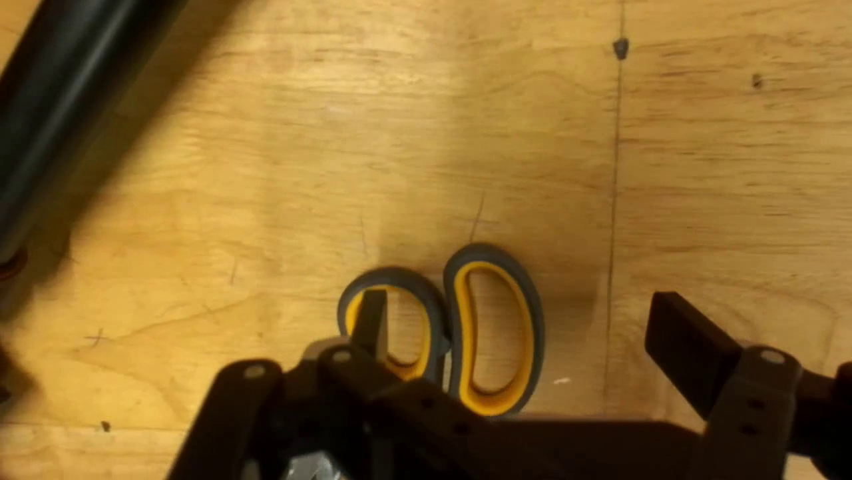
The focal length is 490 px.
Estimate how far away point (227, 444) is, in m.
0.086
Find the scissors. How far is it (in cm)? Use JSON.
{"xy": [450, 322], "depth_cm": 18.3}
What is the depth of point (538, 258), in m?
0.178
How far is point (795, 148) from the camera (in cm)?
15.6
